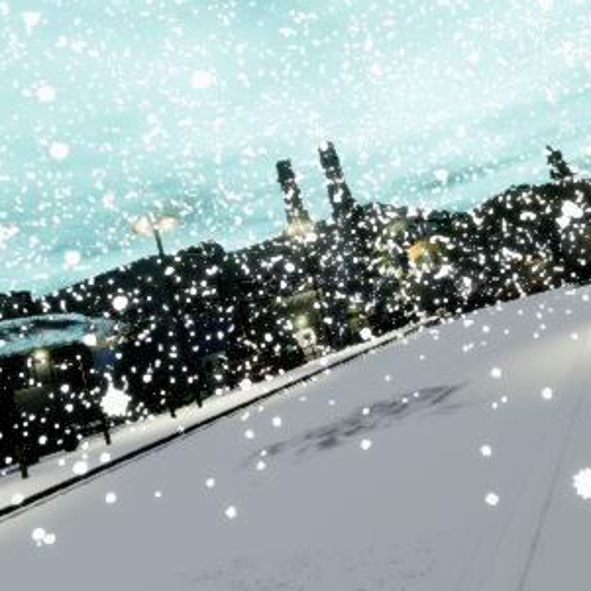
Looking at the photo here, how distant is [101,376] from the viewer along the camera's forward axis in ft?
156

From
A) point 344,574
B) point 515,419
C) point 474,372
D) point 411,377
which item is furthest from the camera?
point 411,377

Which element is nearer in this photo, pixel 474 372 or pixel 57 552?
pixel 57 552

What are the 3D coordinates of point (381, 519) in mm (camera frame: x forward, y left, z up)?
(8444, -1199, -2902)

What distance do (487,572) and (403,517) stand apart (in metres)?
2.97

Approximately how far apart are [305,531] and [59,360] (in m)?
40.2

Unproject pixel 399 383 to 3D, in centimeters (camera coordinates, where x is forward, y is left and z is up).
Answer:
(2121, -364, -290)

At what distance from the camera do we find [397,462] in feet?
36.4

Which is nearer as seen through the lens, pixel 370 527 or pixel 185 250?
pixel 370 527

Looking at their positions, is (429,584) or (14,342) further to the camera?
(14,342)

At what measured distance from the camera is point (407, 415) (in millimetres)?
15156

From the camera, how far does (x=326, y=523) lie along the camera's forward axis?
29.8ft

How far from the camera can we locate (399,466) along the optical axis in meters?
10.8

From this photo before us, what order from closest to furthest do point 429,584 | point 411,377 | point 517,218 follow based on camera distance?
point 429,584 → point 411,377 → point 517,218

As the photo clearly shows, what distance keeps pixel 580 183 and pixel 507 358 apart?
1716 inches

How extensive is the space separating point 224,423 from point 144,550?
14.8 meters

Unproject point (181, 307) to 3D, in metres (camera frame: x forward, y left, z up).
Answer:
(46.51, 7.76, -0.60)

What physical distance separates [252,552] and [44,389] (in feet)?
129

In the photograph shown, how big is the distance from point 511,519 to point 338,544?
259 cm

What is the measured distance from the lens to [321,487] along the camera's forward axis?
1107 cm

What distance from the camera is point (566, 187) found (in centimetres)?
5645

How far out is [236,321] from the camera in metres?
49.6

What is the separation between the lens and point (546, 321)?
88.3ft
